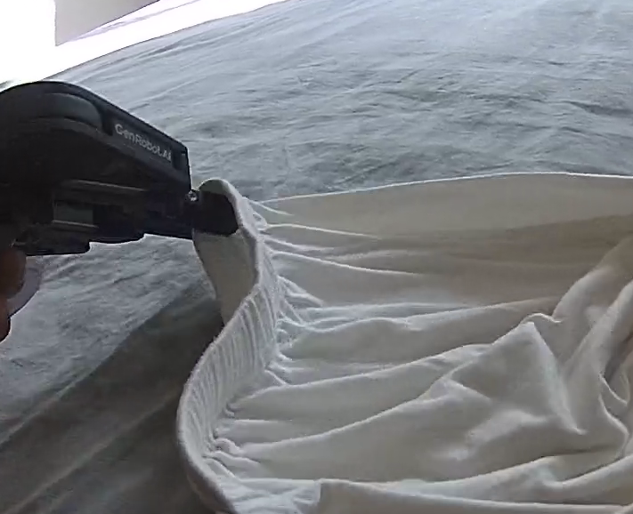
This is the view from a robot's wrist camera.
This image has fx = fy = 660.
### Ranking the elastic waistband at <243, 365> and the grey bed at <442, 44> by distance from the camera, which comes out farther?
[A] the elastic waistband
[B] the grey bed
B

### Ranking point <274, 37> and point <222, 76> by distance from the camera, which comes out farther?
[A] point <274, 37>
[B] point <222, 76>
A

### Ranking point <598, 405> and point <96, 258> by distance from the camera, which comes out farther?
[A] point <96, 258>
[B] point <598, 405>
A

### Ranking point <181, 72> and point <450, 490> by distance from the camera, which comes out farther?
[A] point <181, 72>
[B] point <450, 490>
A

